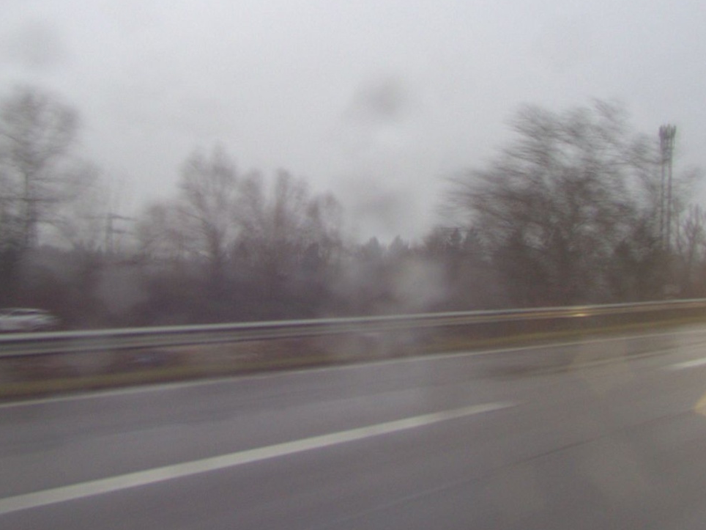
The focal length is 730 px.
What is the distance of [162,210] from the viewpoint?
204ft

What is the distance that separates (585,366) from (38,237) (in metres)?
44.0

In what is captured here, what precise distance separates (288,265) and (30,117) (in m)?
31.7

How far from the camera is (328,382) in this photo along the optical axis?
34.0ft

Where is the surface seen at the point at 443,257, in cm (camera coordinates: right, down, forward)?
(395, -31, 3374)

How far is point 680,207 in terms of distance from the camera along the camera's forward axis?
33.5 metres

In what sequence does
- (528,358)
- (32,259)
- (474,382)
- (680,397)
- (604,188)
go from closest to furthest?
(680,397), (474,382), (528,358), (604,188), (32,259)

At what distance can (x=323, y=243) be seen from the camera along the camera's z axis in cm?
7969

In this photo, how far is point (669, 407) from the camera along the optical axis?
8.87m

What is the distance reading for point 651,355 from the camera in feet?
48.6

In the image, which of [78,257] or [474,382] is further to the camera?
[78,257]

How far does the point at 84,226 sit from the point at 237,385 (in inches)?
1786

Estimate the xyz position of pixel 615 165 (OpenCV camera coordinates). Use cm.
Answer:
(963, -358, 2900)

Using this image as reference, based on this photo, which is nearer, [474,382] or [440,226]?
[474,382]

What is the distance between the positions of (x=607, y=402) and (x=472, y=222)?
23152mm

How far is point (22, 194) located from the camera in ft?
170

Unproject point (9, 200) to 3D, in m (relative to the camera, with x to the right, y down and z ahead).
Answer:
(-23.63, -4.30, 47.34)

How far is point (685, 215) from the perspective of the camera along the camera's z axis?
34.8 metres

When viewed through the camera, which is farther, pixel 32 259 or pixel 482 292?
pixel 32 259

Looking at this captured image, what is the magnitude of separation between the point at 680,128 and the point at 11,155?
38.2 meters

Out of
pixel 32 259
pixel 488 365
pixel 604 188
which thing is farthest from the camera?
pixel 32 259

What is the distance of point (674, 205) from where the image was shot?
34472 millimetres

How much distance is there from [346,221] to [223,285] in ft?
61.3
